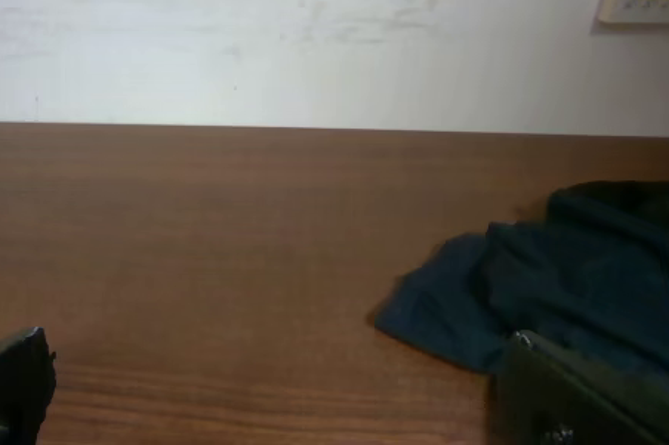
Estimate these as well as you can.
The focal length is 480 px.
jaw tips to the cloth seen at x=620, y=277 forward along the tool axis: 0.195 m.
the cloth lateral side relative to the gripper: Right.
